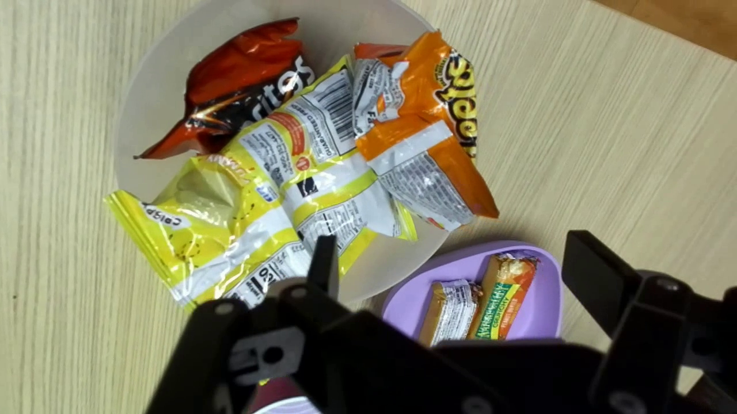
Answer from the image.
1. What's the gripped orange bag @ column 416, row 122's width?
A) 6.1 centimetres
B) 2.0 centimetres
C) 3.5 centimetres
A
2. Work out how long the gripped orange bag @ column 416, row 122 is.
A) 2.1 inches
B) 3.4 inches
B
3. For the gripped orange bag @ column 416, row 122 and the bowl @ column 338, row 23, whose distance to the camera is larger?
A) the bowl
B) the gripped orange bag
A
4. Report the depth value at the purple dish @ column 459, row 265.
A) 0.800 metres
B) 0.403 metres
B
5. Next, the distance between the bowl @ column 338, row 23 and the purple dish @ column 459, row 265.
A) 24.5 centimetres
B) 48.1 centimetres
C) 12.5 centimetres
A
